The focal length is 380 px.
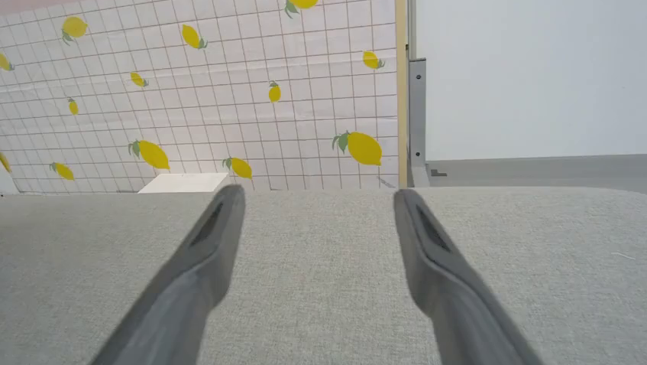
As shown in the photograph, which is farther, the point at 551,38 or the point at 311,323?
the point at 551,38

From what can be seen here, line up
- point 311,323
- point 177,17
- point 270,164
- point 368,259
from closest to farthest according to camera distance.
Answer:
point 311,323 → point 368,259 → point 177,17 → point 270,164

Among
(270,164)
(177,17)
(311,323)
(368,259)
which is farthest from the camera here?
(270,164)

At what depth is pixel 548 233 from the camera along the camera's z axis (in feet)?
1.109

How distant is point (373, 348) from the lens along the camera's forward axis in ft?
0.794

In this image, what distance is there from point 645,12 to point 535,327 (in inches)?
35.73

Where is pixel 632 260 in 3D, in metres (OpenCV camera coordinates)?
(0.241, 0.061, 0.303)

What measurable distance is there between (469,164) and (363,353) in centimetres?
89.2

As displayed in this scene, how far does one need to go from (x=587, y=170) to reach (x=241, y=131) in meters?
0.886

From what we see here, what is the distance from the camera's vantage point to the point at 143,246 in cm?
35.4

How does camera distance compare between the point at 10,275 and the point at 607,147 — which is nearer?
the point at 10,275

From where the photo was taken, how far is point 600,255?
0.308m

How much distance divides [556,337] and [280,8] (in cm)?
72.0

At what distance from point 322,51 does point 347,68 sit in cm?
6.2

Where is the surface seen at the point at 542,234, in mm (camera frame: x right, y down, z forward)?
(189, 45, 336)

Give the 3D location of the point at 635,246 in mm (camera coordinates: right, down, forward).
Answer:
(255, 52, 317)

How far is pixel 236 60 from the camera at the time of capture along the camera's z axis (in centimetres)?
82.0

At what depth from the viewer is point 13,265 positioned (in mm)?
347

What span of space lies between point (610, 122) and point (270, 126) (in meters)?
0.821

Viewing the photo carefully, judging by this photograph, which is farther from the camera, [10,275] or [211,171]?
[211,171]

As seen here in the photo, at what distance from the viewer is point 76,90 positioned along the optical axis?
0.930 meters

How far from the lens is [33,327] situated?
0.894 feet

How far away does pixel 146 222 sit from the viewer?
395 mm
